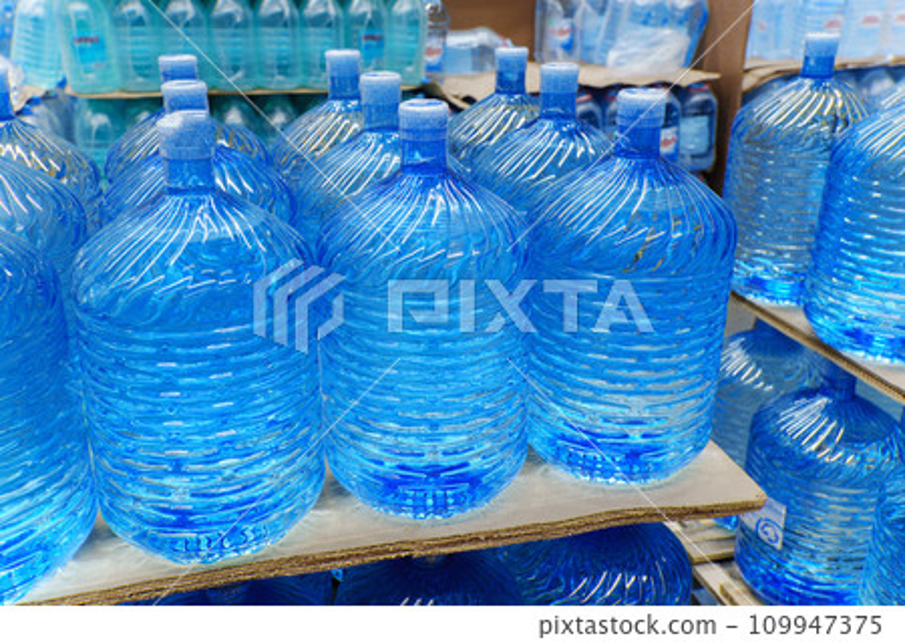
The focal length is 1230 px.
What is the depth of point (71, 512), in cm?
138.1
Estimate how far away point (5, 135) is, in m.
1.658
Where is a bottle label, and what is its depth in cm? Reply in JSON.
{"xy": [769, 524], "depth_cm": 197.2}
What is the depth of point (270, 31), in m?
2.655
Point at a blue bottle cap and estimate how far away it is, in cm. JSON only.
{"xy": [186, 135], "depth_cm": 129.5}
